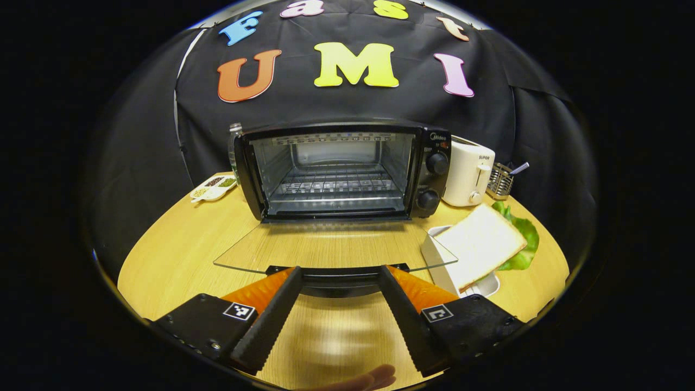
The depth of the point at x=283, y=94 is 53.0 centimeters.
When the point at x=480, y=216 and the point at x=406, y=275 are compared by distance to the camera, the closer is the point at x=406, y=275.
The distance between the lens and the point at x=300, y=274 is 13.8 centimeters.
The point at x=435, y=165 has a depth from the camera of 22.7 centimeters.
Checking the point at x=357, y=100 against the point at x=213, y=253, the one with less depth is the point at x=213, y=253.
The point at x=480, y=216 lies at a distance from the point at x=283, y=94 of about 73.1 centimeters.
